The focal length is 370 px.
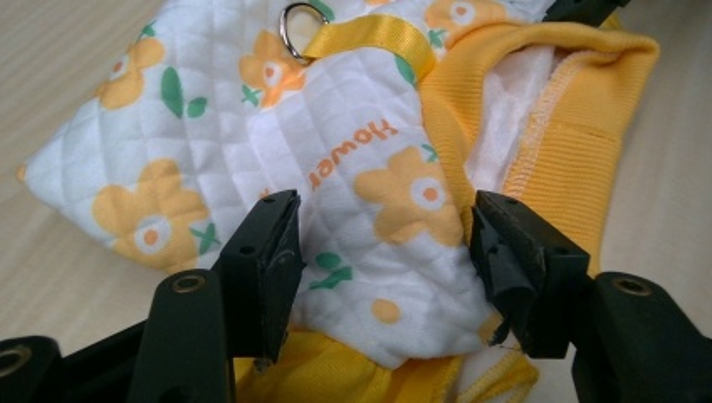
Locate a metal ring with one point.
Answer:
[303,19]

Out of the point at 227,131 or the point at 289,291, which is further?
the point at 227,131

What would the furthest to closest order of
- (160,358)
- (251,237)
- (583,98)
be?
(583,98) > (251,237) > (160,358)

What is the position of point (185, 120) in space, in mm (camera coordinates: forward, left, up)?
(119, 56, 27)

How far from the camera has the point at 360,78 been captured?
105 millimetres

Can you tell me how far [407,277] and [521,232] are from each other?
26 mm

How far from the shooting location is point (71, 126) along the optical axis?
11.6cm

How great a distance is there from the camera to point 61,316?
113 millimetres

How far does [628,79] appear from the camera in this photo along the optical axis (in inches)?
4.47

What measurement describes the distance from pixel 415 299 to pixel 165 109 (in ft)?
0.318

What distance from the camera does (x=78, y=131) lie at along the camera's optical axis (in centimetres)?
11.7

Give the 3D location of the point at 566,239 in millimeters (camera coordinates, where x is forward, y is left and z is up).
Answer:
(70, -41, -7)

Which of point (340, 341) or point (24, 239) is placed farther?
point (24, 239)

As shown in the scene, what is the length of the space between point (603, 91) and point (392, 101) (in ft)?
0.228

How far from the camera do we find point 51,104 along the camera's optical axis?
0.150 metres

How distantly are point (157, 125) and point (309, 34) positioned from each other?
0.065m

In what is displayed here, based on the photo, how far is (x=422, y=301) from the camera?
0.080 m

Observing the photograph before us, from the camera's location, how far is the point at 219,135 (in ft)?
0.369
